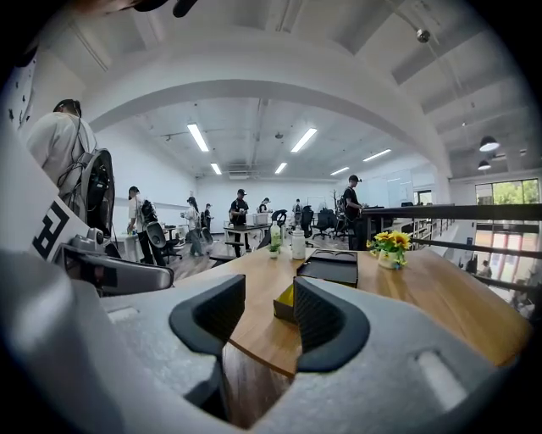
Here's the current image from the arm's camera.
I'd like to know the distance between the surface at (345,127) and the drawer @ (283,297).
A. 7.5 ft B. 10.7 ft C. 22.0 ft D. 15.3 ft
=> D
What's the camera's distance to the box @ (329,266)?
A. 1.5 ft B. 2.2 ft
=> A
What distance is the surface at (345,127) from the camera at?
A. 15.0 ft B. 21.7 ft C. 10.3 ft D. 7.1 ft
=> C
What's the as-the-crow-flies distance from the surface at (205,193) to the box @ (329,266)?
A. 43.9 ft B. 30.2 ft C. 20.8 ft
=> C
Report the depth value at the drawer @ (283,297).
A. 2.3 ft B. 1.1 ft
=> B
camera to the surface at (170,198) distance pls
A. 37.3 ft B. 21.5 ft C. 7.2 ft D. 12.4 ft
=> D
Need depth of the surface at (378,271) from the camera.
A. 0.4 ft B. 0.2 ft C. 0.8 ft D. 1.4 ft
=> D
